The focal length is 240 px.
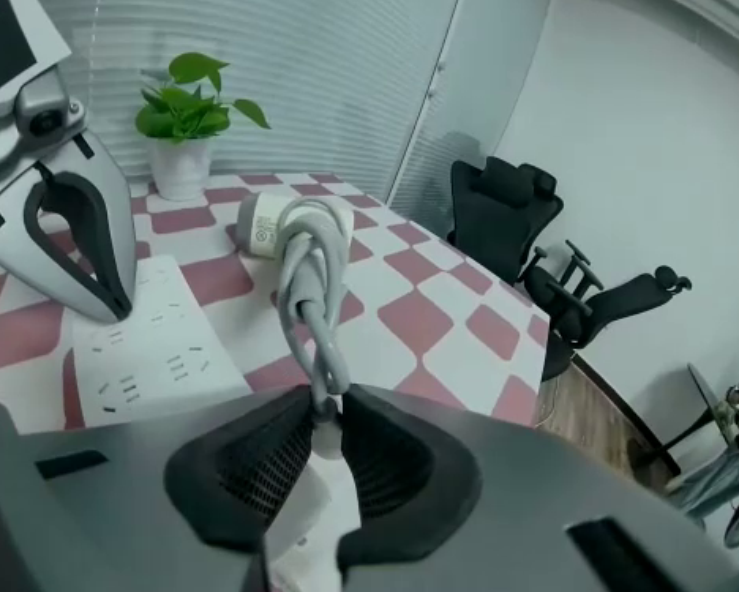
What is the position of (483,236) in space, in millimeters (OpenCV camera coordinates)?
(534, -265, 1053)

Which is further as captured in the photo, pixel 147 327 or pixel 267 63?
pixel 267 63

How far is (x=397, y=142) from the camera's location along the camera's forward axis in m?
0.761

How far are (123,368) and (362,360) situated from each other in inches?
6.45

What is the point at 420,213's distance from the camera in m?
1.259

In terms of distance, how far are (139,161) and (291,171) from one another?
1.182 feet

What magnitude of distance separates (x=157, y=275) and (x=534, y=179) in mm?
2161

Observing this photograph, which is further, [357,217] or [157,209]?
[357,217]

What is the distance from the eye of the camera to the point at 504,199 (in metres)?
1.042

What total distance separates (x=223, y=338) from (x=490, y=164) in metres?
1.164

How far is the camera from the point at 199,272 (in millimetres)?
192

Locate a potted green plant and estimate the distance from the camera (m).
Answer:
(193, 111), 0.200 m

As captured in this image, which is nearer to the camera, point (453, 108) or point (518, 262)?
point (453, 108)

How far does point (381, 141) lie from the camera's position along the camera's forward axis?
2.310 feet

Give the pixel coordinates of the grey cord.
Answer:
(311,280)

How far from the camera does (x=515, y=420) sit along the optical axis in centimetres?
20.3

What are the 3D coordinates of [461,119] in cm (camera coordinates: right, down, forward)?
(46.7, -81.6, 94.0)

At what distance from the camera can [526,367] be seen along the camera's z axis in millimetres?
263

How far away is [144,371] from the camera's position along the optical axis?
0.322 feet
